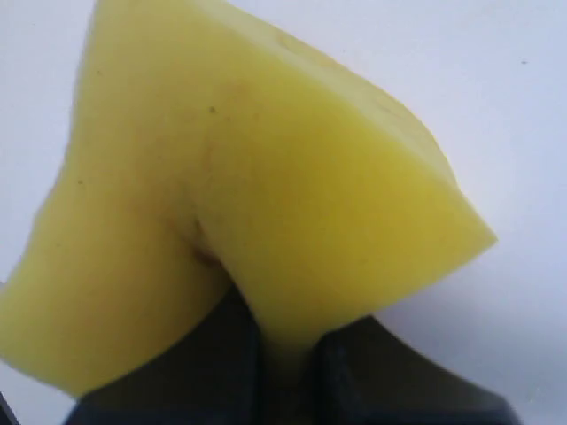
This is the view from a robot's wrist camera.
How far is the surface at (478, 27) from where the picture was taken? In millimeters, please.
It's 121 millimeters away.
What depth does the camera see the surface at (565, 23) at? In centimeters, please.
That's 11.1 centimeters.
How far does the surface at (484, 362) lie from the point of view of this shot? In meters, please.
Depth: 0.131 meters.
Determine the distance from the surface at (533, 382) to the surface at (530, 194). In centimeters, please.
Best guess: 5.4 centimeters.
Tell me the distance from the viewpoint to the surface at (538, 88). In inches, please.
Somewhere near 4.5 inches.
